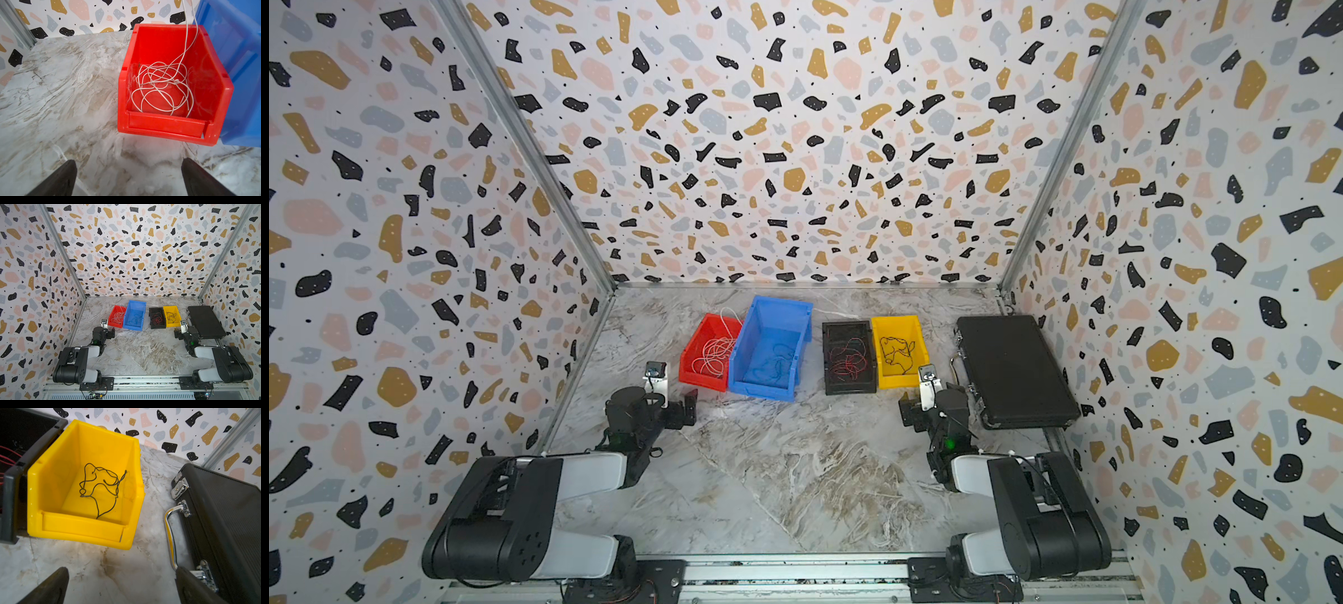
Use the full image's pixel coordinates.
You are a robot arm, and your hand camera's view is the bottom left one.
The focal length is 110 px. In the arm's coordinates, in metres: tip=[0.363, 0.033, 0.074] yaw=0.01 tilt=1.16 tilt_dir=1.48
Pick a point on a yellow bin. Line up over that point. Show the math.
Yellow bin: at (82, 528)
Going straight down, the gripper lands at: (111, 583)
Gap right in the image ≈ -0.044 m
Gap up in the image ≈ 0.044 m
Image right, in the arm's axes = (cos(yaw), sin(yaw)) = (cos(0.01), sin(0.01)) = (1.000, 0.010)
Image up, in the arm's axes = (-sin(yaw), cos(yaw)) = (-0.010, 1.000)
Move = gap right × image right + gap up × image up = -0.044 × (1.000, 0.010) + 0.044 × (-0.010, 1.000) = (-0.044, 0.044) m
New position = tip + move = (0.363, 0.033) + (-0.044, 0.044) = (0.319, 0.077) m
Distance to move = √((-0.044)² + 0.044²) = 0.062 m
Already lined up (within 0.02 m)? 0.062 ≥ 0.02, so no
